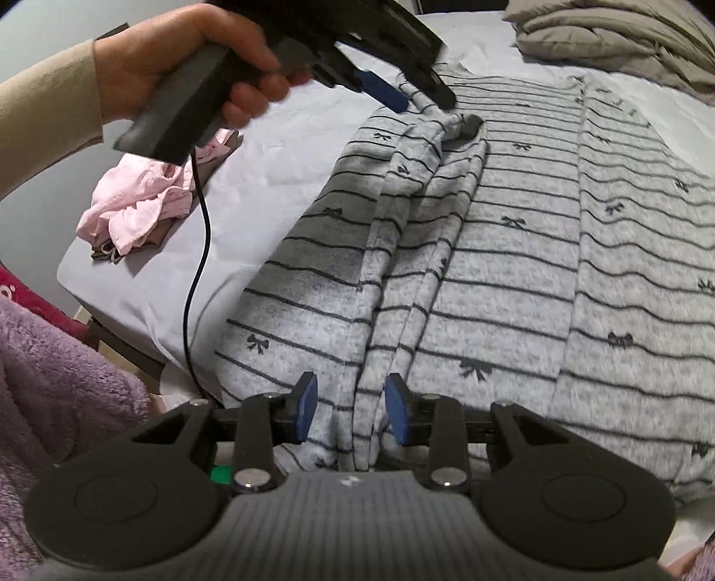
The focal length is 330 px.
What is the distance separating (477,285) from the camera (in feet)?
0.606

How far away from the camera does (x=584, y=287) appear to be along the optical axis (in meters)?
0.158

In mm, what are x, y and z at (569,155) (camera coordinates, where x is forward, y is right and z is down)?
(219, 181, -121)

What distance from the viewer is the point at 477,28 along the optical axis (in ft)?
1.812

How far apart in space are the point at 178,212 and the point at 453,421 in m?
0.374

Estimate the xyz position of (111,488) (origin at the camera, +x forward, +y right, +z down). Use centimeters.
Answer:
(4.1, -4.4, 3.4)

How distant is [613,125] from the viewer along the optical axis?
221 mm

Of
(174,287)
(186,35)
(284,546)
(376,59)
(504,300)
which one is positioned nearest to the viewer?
(284,546)

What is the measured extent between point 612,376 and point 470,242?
11.9 cm

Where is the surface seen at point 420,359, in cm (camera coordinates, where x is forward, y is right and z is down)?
(17.2, 3.5, 3.2)

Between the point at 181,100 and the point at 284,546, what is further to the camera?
the point at 181,100

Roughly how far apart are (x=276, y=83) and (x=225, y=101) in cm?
2.9

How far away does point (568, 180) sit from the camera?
0.667 feet

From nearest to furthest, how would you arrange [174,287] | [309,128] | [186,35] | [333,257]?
[186,35] → [333,257] → [174,287] → [309,128]

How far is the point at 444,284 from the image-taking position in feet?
0.631

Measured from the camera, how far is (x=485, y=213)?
0.687ft

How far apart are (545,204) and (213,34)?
22.8 cm

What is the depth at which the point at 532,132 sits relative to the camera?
0.818 feet

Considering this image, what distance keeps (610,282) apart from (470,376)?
10.3 cm

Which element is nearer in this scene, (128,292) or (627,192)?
(627,192)

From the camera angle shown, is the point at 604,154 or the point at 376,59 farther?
the point at 376,59

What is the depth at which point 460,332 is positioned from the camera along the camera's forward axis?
174 millimetres

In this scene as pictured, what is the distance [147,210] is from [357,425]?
33.1 centimetres
